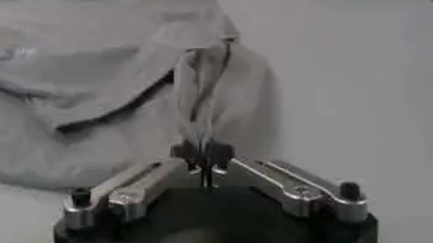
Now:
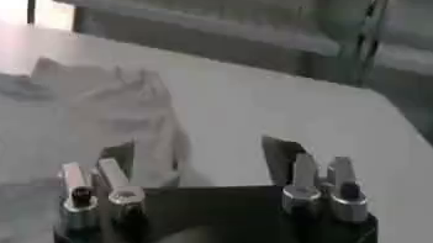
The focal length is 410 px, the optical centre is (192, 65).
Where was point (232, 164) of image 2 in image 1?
[281, 56]
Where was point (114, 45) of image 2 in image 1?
out of view
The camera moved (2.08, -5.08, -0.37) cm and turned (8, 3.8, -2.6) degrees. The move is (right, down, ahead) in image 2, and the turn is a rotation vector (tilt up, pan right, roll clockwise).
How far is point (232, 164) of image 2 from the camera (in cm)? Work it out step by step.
Same point in image 1: (281, 56)
Lens distortion: small
Without the rotation = (281, 56) rotated by (-8, -3.8, 2.6) degrees = (252, 117)
Disparity in y = 117 − 164 = -47 px
Pixels from centre = 117 − 65 = 52 px
Depth = (focal length × move down − pixels from centre × move ahead) ÷ disparity = (410 × (-5.08) − 52 × (-0.37)) ÷ (-47) = (-2082.8 − (-19.24)) ÷ (-47) = -2063.56 ÷ (-47) = 43.9 cm
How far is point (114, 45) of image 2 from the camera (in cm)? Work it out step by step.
Same point in image 1: out of view, so can't triangulate
Depth by eye ≈ 70.7 cm
